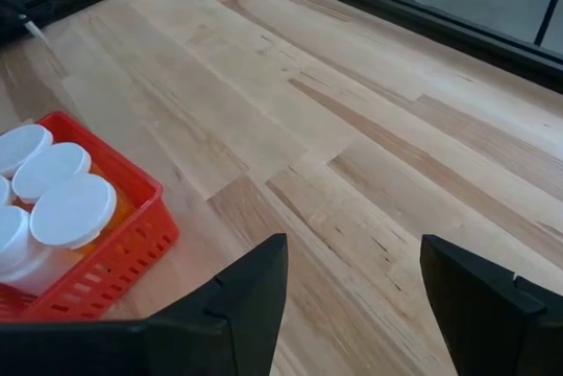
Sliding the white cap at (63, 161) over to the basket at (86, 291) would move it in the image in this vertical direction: down.
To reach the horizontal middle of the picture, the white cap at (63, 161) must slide right.
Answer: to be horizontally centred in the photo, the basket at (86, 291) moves right.
